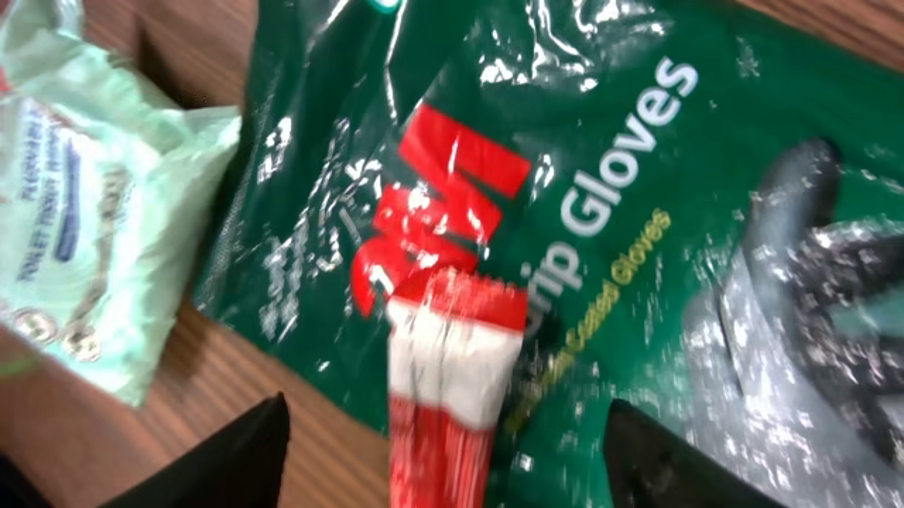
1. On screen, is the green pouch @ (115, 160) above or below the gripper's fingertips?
above
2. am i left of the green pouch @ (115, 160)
no
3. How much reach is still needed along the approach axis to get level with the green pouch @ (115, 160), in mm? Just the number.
49
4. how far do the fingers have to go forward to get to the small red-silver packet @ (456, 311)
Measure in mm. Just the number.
15
